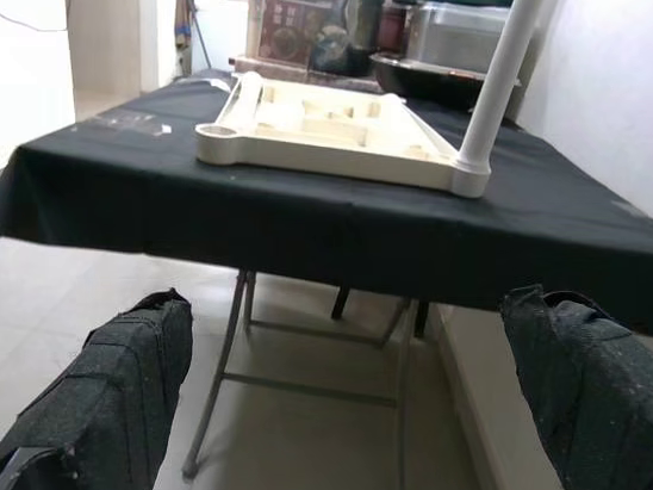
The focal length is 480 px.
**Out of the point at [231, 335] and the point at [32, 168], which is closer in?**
the point at [32, 168]

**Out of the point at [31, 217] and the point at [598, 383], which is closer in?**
the point at [598, 383]

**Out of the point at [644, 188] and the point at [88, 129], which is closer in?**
the point at [88, 129]

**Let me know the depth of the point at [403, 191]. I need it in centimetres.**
62 cm

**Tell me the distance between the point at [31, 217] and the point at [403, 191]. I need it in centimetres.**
44 cm

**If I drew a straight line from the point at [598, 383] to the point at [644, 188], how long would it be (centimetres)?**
84 cm

